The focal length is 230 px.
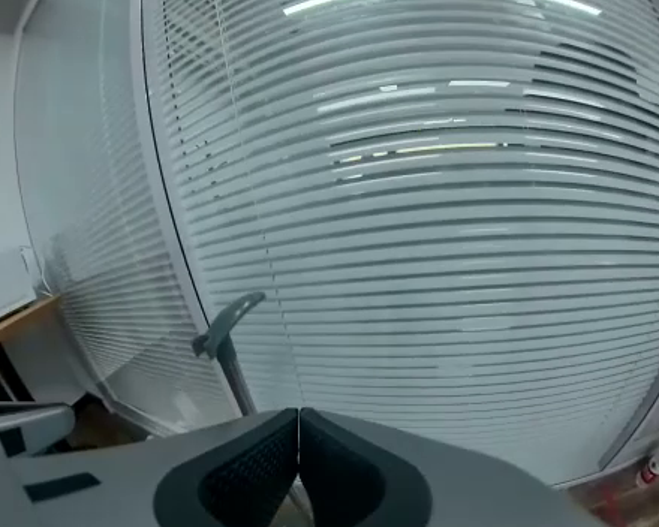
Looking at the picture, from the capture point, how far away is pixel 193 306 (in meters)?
0.392

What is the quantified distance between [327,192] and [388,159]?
87 millimetres

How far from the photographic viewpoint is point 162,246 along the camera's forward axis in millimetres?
383

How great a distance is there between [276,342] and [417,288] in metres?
0.248

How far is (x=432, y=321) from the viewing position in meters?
0.310

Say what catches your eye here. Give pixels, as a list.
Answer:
- handle (229, 343)

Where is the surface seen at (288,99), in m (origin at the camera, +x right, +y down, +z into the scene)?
(-0.050, -0.225, 0.280)

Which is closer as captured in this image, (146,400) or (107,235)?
(107,235)

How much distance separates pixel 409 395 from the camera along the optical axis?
343mm

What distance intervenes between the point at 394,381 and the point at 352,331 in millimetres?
117

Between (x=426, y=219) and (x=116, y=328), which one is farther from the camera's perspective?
(x=116, y=328)

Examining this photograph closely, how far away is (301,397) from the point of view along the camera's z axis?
391 millimetres

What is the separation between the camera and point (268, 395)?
41.1 cm

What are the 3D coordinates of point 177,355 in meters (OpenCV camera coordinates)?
(-0.378, 0.220, 0.455)

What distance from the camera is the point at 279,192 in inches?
12.30

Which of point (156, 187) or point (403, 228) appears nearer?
point (403, 228)

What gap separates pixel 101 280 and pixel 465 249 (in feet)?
2.775

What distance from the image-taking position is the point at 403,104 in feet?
0.841
